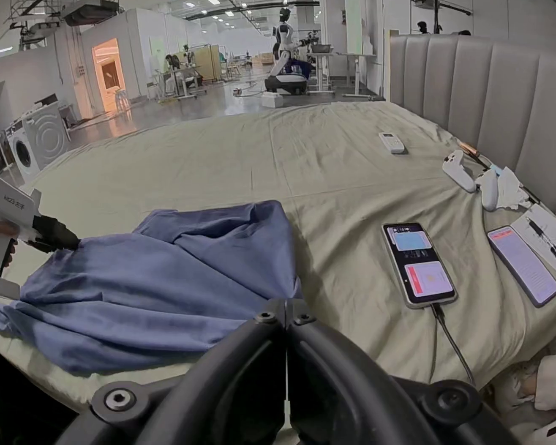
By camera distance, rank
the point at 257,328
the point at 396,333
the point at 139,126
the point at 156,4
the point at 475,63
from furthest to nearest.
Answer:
the point at 156,4 → the point at 139,126 → the point at 475,63 → the point at 396,333 → the point at 257,328

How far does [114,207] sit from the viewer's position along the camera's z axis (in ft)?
1.579

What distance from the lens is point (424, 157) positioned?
533 millimetres

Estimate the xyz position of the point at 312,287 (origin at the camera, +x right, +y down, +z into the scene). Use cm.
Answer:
(4.3, 8.2, 29.4)

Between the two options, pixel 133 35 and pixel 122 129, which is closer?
pixel 122 129

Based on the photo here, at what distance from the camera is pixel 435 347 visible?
206 millimetres

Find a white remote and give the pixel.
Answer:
(391, 142)

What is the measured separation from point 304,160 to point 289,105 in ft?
9.647

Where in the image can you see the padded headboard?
[517, 101]

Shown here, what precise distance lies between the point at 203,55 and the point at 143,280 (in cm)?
715.7

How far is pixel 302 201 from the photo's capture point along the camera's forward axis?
438 mm

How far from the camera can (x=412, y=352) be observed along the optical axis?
0.209m

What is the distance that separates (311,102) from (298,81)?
0.671 meters

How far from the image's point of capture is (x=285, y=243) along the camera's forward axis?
0.328 meters

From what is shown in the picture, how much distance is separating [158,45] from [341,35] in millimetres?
5224

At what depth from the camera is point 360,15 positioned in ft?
8.596

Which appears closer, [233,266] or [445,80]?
[233,266]

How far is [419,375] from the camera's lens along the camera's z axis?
18.8 cm

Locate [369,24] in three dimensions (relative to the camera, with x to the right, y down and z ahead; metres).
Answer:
(1.456, -3.142, 2.766)

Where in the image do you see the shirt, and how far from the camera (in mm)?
(153,290), 273 mm
